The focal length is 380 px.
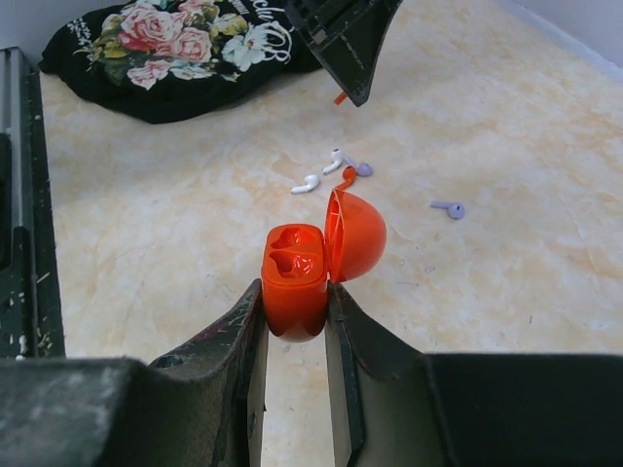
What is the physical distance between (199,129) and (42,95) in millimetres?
236

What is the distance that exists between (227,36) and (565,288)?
1.576ft

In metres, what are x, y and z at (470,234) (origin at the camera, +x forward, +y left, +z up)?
(0.367, -0.154, 0.002)

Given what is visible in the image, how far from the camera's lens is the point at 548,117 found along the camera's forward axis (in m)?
0.46

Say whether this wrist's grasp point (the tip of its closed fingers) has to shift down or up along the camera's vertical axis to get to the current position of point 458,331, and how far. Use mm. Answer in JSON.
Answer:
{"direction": "down", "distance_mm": 58}

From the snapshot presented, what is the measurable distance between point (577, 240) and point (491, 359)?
0.41 m

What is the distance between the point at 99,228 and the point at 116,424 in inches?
15.55

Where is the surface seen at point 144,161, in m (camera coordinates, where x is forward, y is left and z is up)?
(0.429, 0.188, 0.084)

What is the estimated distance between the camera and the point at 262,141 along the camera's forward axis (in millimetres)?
444

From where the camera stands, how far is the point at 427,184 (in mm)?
404

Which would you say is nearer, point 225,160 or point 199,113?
point 225,160

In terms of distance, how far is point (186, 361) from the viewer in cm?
7.6

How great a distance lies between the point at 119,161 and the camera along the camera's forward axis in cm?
43.0

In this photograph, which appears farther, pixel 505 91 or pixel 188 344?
pixel 505 91

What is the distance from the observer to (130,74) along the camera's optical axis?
45.0cm

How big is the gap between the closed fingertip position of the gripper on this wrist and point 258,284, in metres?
0.02

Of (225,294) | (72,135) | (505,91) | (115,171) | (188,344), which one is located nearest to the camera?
(188,344)

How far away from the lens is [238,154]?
433 mm

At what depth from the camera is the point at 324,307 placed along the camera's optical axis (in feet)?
0.39

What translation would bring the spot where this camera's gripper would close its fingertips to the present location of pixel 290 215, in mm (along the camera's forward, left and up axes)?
(234, 17, 41)

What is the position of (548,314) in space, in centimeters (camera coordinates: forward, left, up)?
(32.0, -20.1, -6.6)

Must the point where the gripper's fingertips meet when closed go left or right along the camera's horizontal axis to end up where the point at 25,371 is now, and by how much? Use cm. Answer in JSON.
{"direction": "left", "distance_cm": 2.1}

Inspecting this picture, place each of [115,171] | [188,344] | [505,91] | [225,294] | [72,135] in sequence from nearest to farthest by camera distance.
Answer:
1. [188,344]
2. [225,294]
3. [115,171]
4. [72,135]
5. [505,91]

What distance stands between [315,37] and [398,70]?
0.29m

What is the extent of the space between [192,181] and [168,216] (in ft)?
0.16

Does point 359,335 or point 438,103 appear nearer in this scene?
point 359,335

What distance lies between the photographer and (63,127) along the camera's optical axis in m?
0.46
